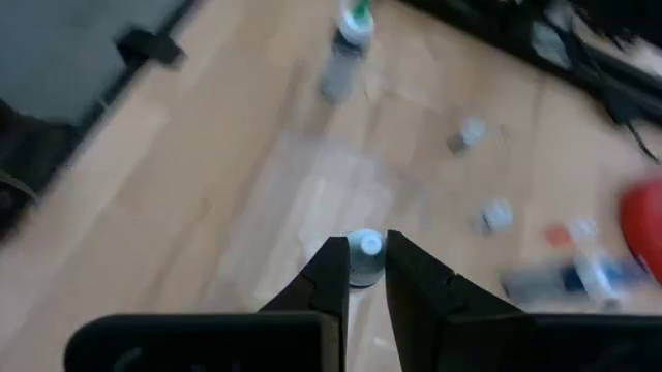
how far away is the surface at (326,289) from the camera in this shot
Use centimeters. 6.6 centimeters.
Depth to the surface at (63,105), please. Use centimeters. 29.0 centimeters.
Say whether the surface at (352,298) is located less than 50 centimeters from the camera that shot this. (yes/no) Yes.
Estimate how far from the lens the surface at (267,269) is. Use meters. 0.282 meters.
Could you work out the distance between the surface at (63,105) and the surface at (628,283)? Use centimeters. 60.4 centimeters.
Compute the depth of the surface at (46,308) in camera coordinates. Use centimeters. 23.5 centimeters.
